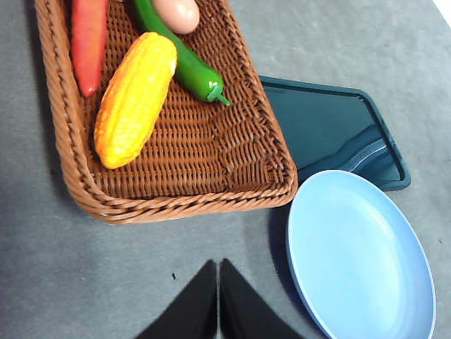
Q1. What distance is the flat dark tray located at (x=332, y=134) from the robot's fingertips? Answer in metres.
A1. 0.424

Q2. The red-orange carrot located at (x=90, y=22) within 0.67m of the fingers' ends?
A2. yes

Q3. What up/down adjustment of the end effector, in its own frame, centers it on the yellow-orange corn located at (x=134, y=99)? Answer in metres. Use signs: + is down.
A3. -0.021

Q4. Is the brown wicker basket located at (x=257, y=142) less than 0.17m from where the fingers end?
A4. no

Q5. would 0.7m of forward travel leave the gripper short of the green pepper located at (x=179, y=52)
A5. no

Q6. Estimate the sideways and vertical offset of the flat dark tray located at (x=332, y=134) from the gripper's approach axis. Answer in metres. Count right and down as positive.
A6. [0.148, 0.056]

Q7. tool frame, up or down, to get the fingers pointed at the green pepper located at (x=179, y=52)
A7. up

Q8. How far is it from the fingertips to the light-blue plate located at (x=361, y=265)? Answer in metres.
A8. 0.349

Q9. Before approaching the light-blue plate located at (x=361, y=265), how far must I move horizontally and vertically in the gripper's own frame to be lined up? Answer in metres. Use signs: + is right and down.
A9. [0.156, 0.171]

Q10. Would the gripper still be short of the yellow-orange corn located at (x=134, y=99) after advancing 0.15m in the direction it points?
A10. yes

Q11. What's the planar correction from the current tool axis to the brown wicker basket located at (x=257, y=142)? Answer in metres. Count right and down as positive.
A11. [0.035, 0.026]

